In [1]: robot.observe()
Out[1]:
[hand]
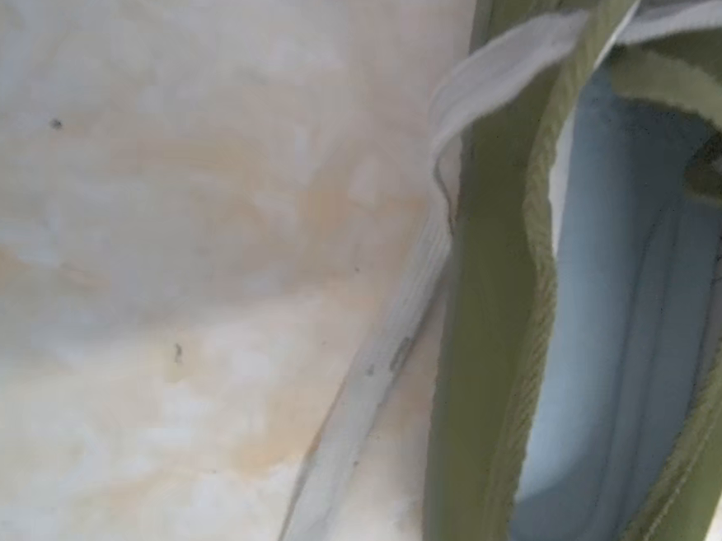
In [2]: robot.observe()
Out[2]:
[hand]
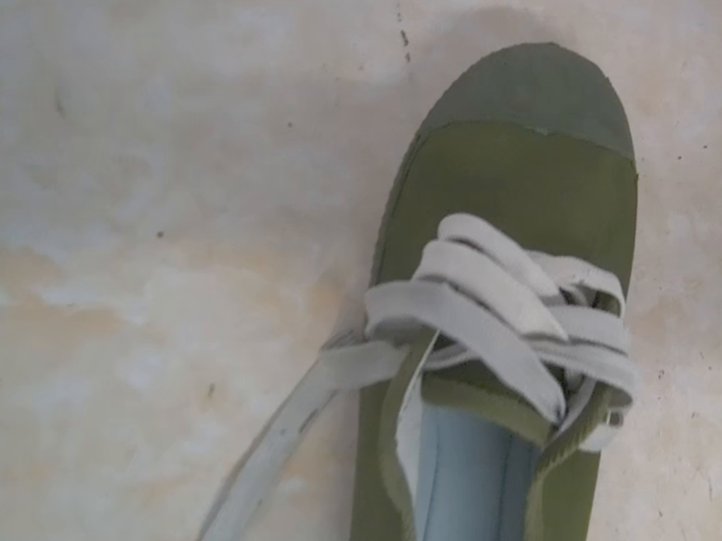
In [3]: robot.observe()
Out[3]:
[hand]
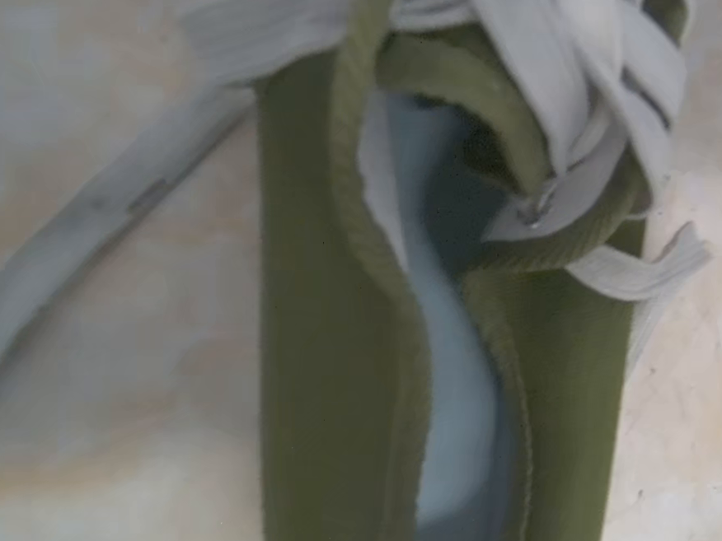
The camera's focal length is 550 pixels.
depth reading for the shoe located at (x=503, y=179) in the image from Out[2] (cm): 18.4
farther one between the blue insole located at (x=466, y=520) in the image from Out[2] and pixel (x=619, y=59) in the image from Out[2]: pixel (x=619, y=59) in the image from Out[2]
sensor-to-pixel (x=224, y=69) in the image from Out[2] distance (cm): 23.6
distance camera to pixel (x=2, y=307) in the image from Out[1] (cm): 15.3
